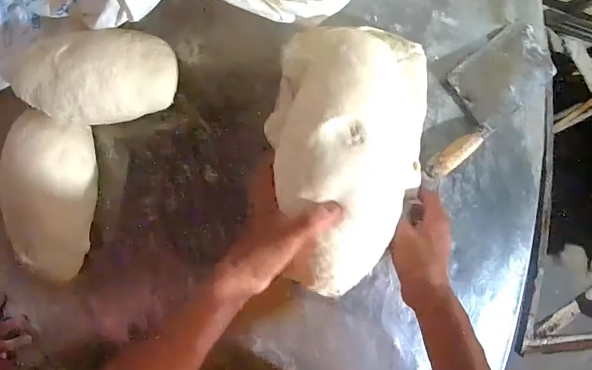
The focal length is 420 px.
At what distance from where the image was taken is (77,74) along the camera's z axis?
1.430 ft

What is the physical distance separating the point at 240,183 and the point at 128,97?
188mm

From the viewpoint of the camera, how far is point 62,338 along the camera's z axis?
51.0 centimetres

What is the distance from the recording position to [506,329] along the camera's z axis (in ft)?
1.796

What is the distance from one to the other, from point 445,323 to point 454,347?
0.094 ft

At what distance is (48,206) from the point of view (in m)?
0.446

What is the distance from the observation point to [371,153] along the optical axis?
406mm

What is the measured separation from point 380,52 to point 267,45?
19.1 centimetres

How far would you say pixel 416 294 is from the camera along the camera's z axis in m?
0.429

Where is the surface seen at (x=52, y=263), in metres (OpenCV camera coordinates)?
(-0.312, 0.102, 0.466)

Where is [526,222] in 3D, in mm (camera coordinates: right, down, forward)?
(340, 57, 551)

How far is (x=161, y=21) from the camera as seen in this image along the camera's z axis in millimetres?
535

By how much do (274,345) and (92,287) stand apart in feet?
0.871

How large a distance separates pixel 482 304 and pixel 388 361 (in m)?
0.160

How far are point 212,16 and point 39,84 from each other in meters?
0.256

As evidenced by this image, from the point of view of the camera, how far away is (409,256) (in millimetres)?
435

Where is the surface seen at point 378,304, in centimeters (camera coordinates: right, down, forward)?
(11.3, 16.4, 55.0)

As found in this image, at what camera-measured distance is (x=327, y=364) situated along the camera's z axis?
1.775ft
